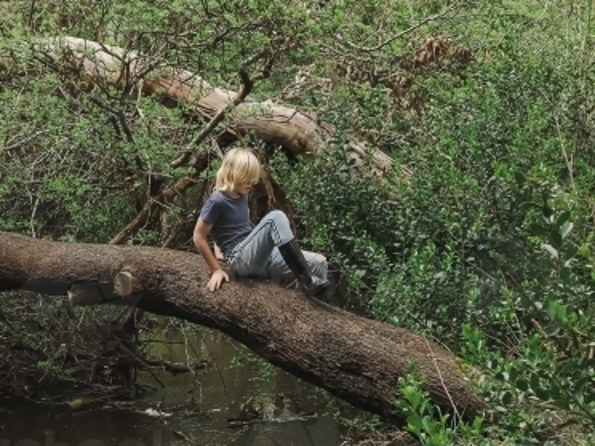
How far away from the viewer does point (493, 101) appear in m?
8.02

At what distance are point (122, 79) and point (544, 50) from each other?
3088mm

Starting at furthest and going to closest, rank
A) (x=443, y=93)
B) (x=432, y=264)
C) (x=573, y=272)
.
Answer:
1. (x=443, y=93)
2. (x=432, y=264)
3. (x=573, y=272)

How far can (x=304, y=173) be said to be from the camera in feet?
27.5

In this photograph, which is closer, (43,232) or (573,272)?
(573,272)

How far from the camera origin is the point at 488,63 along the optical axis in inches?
350

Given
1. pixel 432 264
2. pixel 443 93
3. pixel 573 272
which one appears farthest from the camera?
pixel 443 93

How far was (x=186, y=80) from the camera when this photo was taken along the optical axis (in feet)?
30.1

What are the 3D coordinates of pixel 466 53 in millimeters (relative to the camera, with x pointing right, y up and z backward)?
(1279, 1297, -9319)

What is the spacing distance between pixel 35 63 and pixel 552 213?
5494mm

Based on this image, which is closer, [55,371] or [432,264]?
[432,264]

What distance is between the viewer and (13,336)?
9213mm

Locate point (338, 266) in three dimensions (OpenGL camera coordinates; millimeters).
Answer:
(260, -280, -7937)

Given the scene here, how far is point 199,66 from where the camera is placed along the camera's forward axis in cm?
917

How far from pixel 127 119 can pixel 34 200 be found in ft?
3.36

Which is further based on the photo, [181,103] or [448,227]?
[181,103]

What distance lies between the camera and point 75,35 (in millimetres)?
9412

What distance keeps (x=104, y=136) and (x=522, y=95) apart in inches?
119

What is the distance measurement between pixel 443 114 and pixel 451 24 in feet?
7.21

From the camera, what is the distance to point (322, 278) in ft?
23.8

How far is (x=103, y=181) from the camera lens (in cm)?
912

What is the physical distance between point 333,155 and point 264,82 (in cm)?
156

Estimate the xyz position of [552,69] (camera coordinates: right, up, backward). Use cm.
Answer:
(175, 106, -849)
